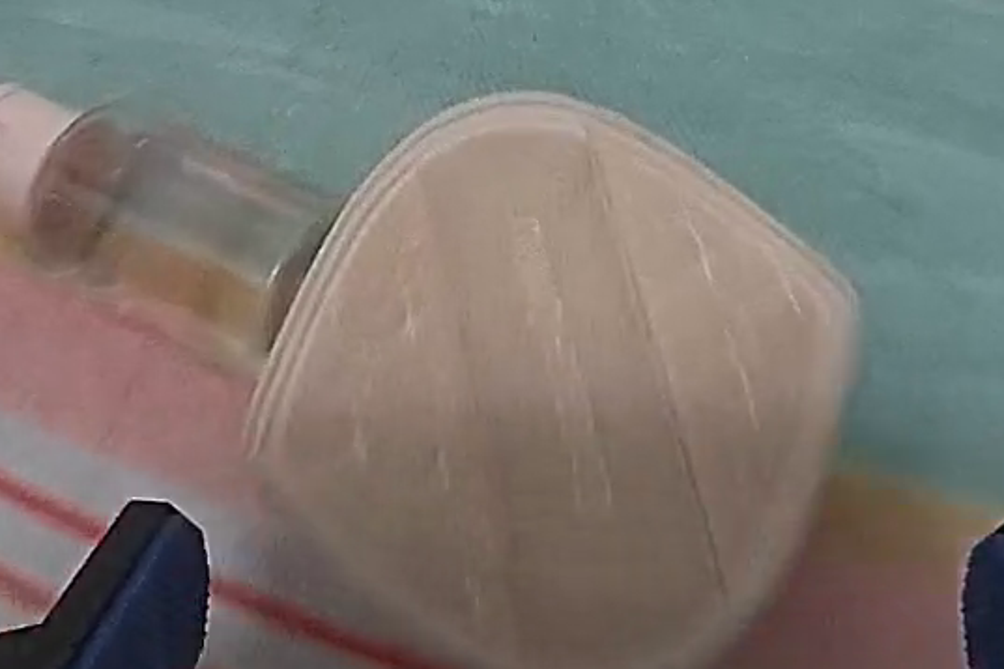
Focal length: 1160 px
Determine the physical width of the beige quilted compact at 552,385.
My estimate is 6.3 cm.

